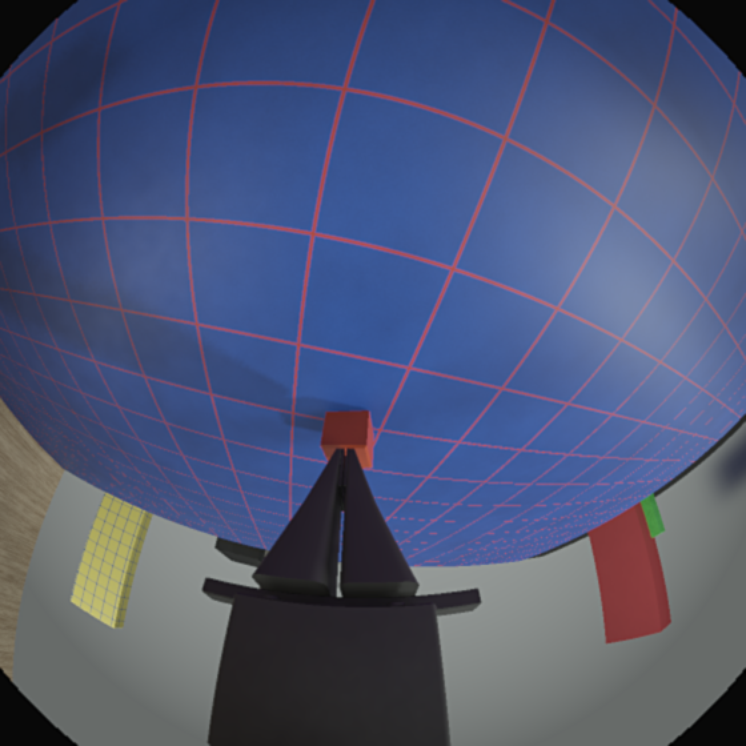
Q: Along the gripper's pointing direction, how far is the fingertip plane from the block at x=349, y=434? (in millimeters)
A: 10 mm.
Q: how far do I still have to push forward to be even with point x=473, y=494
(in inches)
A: 1.8 in.
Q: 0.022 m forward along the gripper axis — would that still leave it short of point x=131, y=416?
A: Yes.
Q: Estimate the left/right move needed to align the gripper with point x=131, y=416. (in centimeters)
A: Left 16.8 cm.
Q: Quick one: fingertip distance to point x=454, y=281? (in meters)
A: 0.087 m.
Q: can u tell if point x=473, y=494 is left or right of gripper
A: Right.
